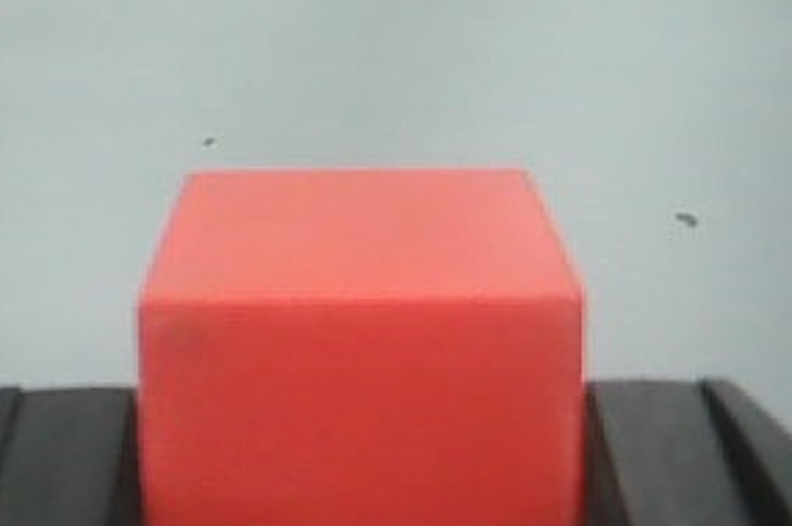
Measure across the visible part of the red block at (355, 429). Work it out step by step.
Real size ≈ 3.4 cm
Edge pixels: (139, 429), (580, 429)
Size in the image = 580 − 139 = 441 px
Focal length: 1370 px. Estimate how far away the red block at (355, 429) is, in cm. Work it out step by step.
Distance from the camera = focal length × real size / size in the image = 1370 × 3.4 / 441 = 10.6 cm
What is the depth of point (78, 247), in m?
1.850
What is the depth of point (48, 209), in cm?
193.9
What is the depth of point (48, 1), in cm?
255.6
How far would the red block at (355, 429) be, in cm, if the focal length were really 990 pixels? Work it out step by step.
Distance from the camera = focal length × real size / size in the image = 990 × 3.4 / 441 = 7.6 cm
